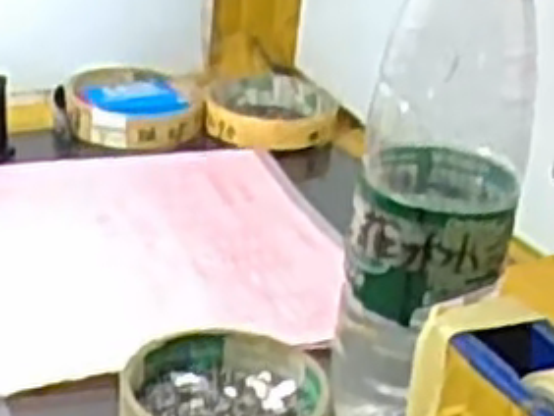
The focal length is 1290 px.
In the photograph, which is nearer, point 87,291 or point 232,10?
point 87,291

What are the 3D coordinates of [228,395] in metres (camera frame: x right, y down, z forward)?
(-0.020, 0.079, 0.537)

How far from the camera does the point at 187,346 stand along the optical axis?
0.547 meters

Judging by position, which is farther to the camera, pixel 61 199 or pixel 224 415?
pixel 61 199

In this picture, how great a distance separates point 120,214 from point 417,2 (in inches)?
10.61

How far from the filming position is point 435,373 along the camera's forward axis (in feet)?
1.493

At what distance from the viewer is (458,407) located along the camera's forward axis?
444 millimetres

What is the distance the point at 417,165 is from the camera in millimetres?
525

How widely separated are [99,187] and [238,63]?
22.7cm

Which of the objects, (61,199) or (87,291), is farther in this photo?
(61,199)

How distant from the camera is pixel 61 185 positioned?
0.714m

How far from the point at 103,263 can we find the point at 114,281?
0.062ft

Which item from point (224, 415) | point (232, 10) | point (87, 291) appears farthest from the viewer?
point (232, 10)

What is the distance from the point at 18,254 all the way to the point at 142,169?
0.393ft

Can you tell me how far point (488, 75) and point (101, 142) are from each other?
0.351 m

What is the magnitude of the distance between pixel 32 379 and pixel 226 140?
0.296 meters

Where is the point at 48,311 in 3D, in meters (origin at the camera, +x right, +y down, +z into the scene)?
(-0.106, 0.048, 0.600)

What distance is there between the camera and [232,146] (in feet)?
2.629

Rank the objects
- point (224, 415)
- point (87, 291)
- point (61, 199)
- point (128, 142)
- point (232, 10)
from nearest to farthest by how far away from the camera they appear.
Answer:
point (224, 415) → point (87, 291) → point (61, 199) → point (128, 142) → point (232, 10)

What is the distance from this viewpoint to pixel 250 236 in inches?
26.99

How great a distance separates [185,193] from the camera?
0.720 meters

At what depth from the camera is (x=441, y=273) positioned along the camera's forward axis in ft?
1.558

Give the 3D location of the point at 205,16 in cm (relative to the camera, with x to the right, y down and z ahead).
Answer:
(-4.8, -12.8, 87.7)
